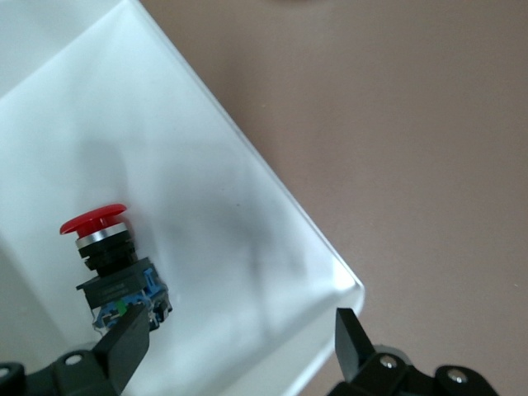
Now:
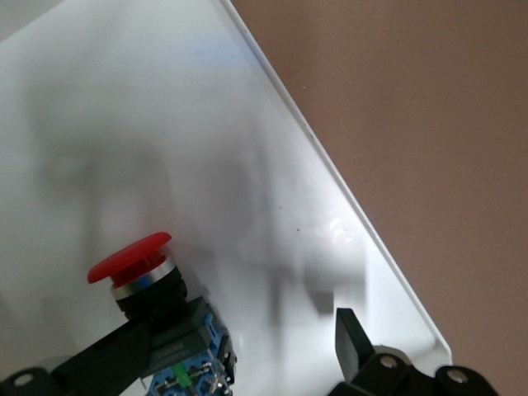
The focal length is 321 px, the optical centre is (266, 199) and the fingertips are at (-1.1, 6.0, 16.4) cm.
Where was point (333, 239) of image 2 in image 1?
[263, 209]
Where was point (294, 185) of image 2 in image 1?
[232, 172]
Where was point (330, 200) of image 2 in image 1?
[258, 180]
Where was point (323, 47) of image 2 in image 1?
[274, 71]
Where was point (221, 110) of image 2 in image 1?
[172, 120]
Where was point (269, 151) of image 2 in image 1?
[210, 148]
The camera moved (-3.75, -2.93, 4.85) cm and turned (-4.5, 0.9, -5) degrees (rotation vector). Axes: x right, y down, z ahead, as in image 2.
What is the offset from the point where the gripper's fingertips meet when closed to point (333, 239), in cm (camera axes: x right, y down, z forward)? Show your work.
Same point in image 1: (263, 209)
Lens distortion: small
Corrected for the turn = (263, 209) rotated by (4.5, -0.9, 5) degrees = (258, 183)
Parallax in x = 258 − 333 = -75 px
Pixels from centre = 258 − 266 = -8 px
Depth = (focal length × move right − pixels from centre × move ahead) ÷ parallax = (321 × (-3.75) − (-8) × 4.85) ÷ (-75) = (-1203.75 − (-38.8)) ÷ (-75) = -1164.95 ÷ (-75) = 15.5 cm
Right of the camera = (x − centre x) × depth ÷ focal length = (333 − 266) × 15.5 ÷ 321 = 3.2 cm
Down from the camera = (y − centre y) × depth ÷ focal length = (239 − 199) × 15.5 ÷ 321 = 1.9 cm
Offset = (right, down, depth) − fingertips = (3.2, 1.9, 15.5) − (-1.1, 6.0, 16.4) = (4.3, -4.1, -0.9) cm
Between the fingers? no
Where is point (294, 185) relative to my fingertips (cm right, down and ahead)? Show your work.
Same point in image 1: (232, 172)
Lens distortion: small
Corrected for the turn = (232, 172) rotated by (4.5, -0.9, 5) degrees = (230, 143)
Parallax in x = 230 − 294 = -64 px
Pixels from centre = 230 − 266 = -36 px
Depth = (focal length × move right − pixels from centre × move ahead) ÷ parallax = (321 × (-3.75) − (-36) × 4.85) ÷ (-64) = (-1203.75 − (-174.6)) ÷ (-64) = -1029.15 ÷ (-64) = 16.1 cm
Right of the camera = (x − centre x) × depth ÷ focal length = (294 − 266) × 16.1 ÷ 321 = 1.4 cm
Down from the camera = (y − centre y) × depth ÷ focal length = (185 − 199) × 16.1 ÷ 321 = -0.7 cm
Offset = (right, down, depth) − fingertips = (1.4, -0.7, 16.1) − (-1.1, 6.0, 16.4) = (2.5, -6.7, -0.3) cm
Between the fingers? no
